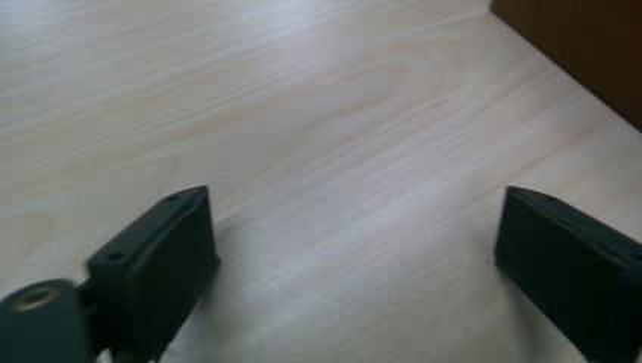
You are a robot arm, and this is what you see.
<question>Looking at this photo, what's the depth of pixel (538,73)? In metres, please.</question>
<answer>around 0.138 metres</answer>
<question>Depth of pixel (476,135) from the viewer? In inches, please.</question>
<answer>around 4.9 inches</answer>
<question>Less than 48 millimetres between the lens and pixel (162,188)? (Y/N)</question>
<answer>N</answer>
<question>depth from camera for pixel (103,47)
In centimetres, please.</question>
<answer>around 14.8 centimetres</answer>
